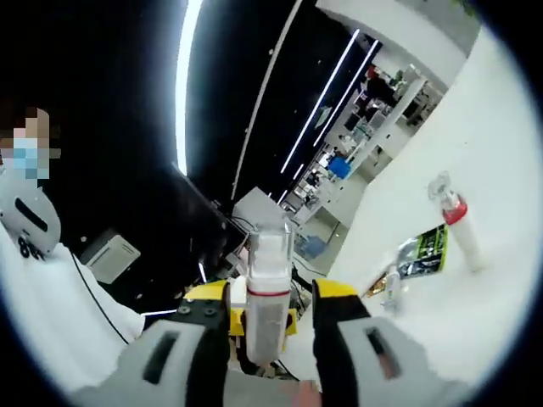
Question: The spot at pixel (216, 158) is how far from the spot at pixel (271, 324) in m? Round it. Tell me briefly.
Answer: 3.4 metres or so.

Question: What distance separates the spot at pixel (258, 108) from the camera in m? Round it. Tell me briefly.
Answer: That's 2.9 metres.

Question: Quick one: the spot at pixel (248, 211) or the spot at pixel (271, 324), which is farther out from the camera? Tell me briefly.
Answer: The spot at pixel (248, 211) is deeper.

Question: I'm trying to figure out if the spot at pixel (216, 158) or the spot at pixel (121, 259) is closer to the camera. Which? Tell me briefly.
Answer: Should be the spot at pixel (121, 259).

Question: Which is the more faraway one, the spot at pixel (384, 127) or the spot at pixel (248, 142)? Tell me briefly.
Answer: It's the spot at pixel (248, 142).

